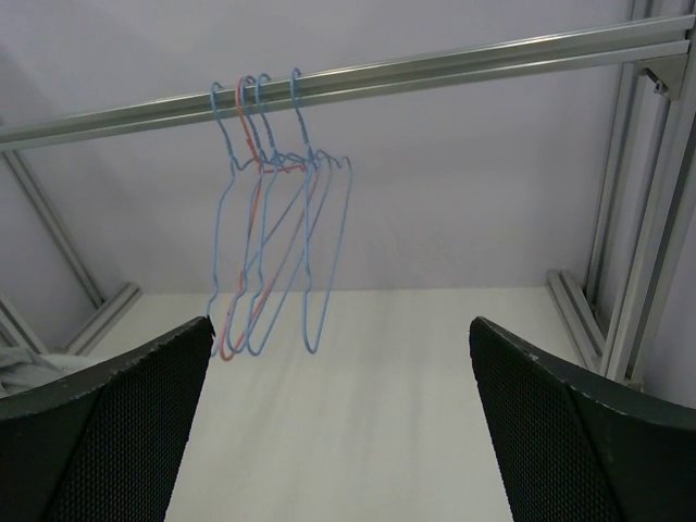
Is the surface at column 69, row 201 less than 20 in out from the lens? No.
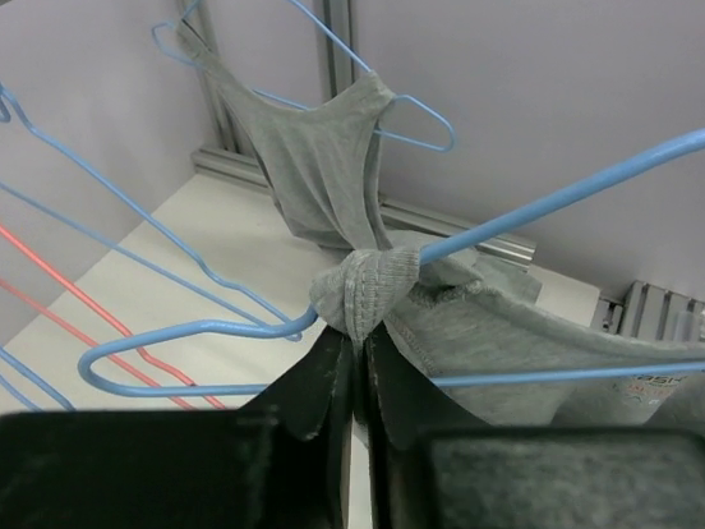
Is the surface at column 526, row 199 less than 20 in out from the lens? No.
